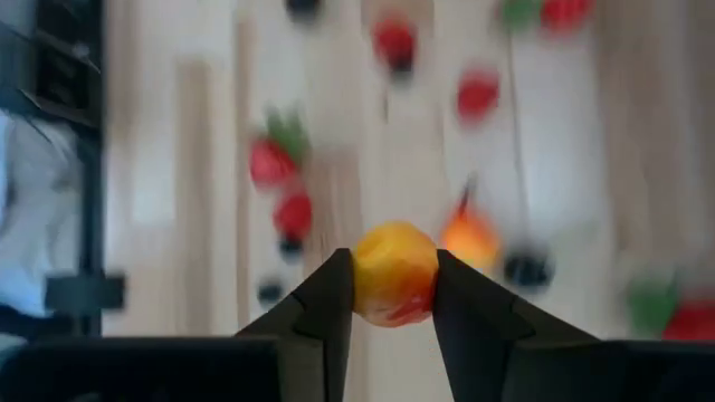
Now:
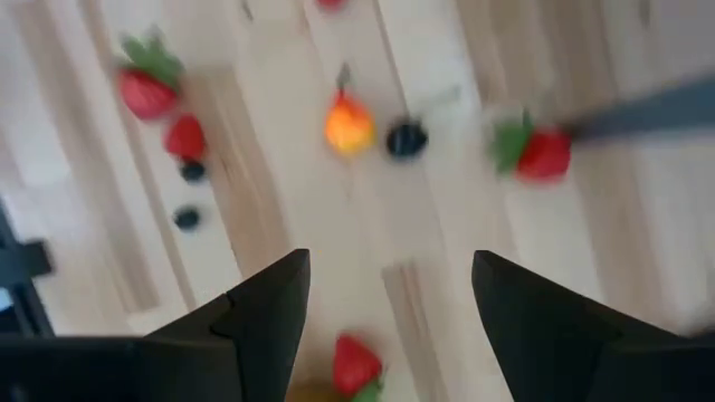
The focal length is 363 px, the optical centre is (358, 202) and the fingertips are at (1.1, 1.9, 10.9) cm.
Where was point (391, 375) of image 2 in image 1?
out of view
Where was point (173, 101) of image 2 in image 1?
[293, 176]
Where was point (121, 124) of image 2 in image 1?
[234, 183]
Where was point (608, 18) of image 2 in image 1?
out of view
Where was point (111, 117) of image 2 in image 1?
[227, 174]
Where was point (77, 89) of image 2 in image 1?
[208, 143]
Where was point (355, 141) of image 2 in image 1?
[473, 258]
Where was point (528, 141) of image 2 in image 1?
[674, 312]
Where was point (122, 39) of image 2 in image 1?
[265, 112]
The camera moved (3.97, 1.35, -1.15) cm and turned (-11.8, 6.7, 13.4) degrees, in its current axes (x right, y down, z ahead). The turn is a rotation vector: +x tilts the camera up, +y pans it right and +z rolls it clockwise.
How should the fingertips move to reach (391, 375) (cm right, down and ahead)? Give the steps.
Same point in image 1: out of view, so can't triangulate
Depth ≈ 24.4 cm
Right of the camera = (x − centre x) × depth ÷ focal length = (391 − 358) × 24.4 ÷ 363 = 2.2 cm
Down from the camera = (y − centre y) × depth ÷ focal length = (375 − 202) × 24.4 ÷ 363 = 11.6 cm
From the fingertips = (right, down, depth) − fingertips = (2.2, 11.6, 24.4) − (1.1, 1.9, 10.9) = (1.1, 9.7, 13.5) cm
Between the fingers? no
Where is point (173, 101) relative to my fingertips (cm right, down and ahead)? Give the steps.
Same point in image 1: (293, 176)
Lens distortion: small
Corrected for the turn = (293, 176) rotated by (11.8, -6.7, -13.4) degrees = (232, 120)
Shift in x = 232 − 173 = 59 px
Pixels from centre = 232 − 358 = -126 px
Depth = (focal length × move right − pixels from centre × move ahead) ÷ shift = (363 × 3.97 − (-126) × (-1.15)) ÷ 59 = (1441.11 − 144.9) ÷ 59 = 1296.21 ÷ 59 = 22.0 cm
Right of the camera = (x − centre x) × depth ÷ focal length = (173 − 358) × 22.0 ÷ 363 = -11.2 cm
Down from the camera = (y − centre y) × depth ÷ focal length = (101 − 202) × 22.0 ÷ 363 = -6.1 cm
From the fingertips = (right, down, depth) − fingertips = (-11.2, -6.1, 22.0) − (1.1, 1.9, 10.9) = (-12.3, -8.0, 11.1) cm
Between the fingers? no
